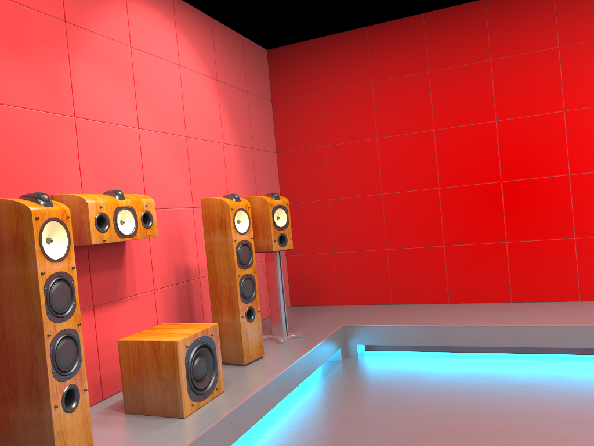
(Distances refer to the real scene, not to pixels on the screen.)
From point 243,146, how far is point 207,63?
2.49 feet

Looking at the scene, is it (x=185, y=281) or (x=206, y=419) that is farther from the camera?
(x=185, y=281)

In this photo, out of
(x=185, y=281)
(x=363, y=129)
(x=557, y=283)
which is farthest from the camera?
(x=363, y=129)

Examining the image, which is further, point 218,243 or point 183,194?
point 183,194

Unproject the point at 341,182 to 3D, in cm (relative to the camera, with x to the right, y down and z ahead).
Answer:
(42, -38, 476)

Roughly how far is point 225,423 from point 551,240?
9.97 feet

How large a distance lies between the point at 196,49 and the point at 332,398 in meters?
2.64

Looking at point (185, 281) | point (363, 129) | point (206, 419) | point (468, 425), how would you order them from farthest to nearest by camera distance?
point (363, 129), point (185, 281), point (468, 425), point (206, 419)

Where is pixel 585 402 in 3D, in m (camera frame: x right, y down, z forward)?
(1.53, 0.95, 2.73)

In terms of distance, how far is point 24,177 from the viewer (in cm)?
239

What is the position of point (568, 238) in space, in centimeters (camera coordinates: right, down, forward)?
(215, 13, 406)

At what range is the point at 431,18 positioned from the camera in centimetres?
438

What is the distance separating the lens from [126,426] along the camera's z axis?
91.9 inches

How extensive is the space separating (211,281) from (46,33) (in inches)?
64.0

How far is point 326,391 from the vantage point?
3.27 meters

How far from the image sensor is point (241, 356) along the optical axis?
3113 millimetres

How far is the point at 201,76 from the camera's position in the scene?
386 centimetres

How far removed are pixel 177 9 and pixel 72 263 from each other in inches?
93.9

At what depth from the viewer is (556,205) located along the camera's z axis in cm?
408

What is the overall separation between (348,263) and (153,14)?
264 centimetres

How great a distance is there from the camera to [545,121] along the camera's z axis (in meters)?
4.08

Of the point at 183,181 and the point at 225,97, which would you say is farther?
the point at 225,97

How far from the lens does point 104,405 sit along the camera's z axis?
264cm
